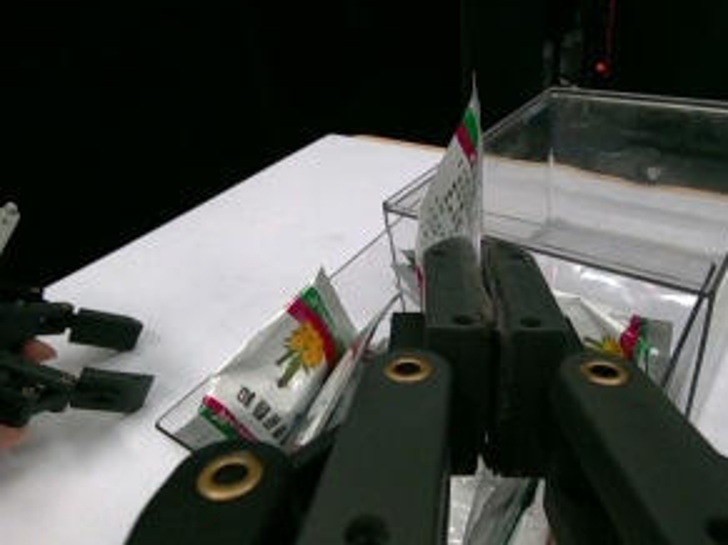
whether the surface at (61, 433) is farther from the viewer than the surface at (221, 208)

no

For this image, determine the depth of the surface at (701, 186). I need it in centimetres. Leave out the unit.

33.3

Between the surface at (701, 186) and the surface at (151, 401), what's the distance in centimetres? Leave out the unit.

37.8

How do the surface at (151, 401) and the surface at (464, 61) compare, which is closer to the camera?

surface at (151, 401)

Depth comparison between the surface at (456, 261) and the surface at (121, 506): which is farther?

surface at (121, 506)

